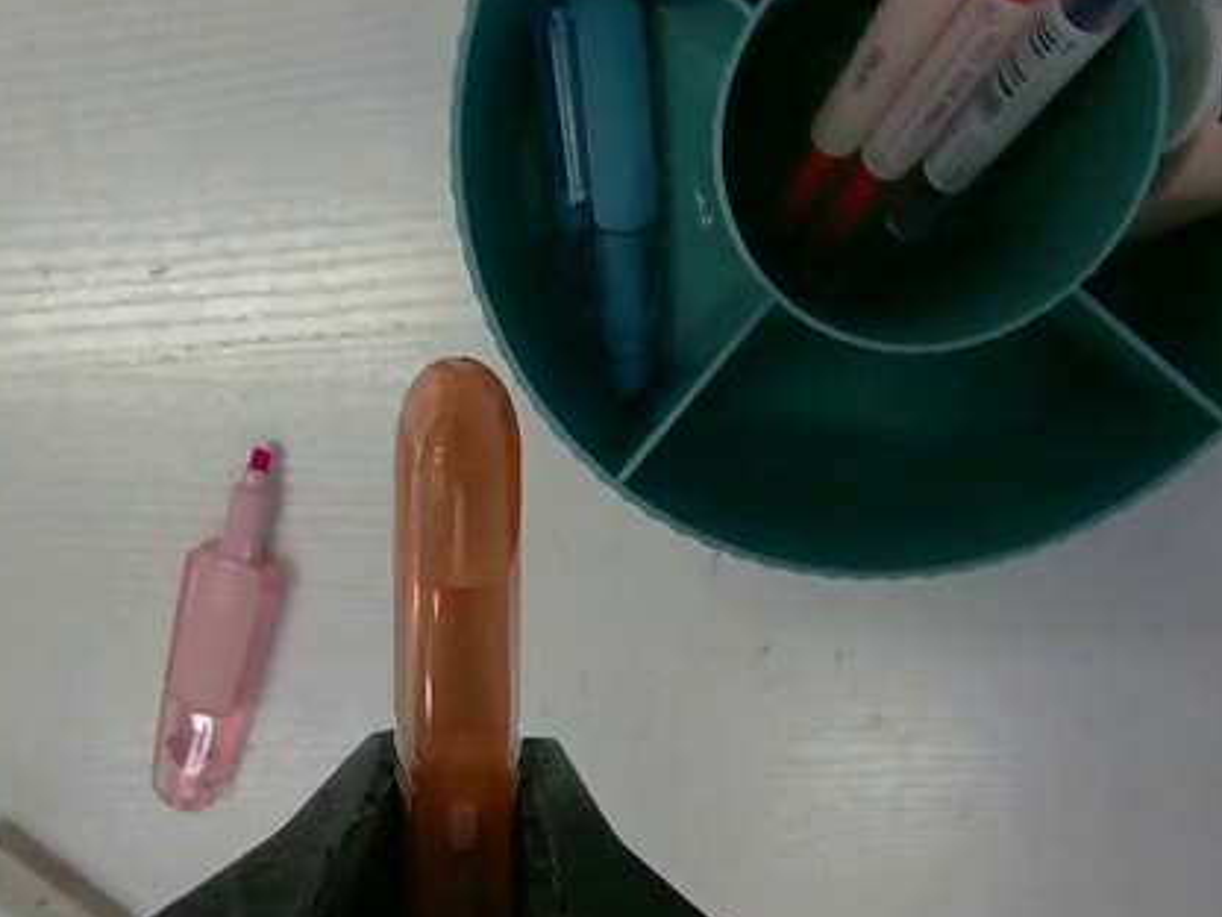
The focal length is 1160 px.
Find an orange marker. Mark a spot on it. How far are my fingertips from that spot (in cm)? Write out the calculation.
Where the fingertips would meet: pixel (461, 763), depth ≈ 14.9 cm
Orange marker: pixel (456, 595), depth ≈ 11.7 cm
Ahead = object depth − fingertip depth = 11.7 − 14.9 = -3.2 cm
Right of the fingertips ≈ 0.1 cm
Down from the fingertips ≈ -2.1 cm
Distance = √(ahead² + right² + down²) = √((-3.2)² + 0.1² + (-2.1)²) = 3.8 cm
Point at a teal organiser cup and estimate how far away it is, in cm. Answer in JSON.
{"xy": [923, 462], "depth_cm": 26.3}
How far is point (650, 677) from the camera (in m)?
0.323
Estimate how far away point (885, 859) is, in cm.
33.3
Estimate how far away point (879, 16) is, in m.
0.168
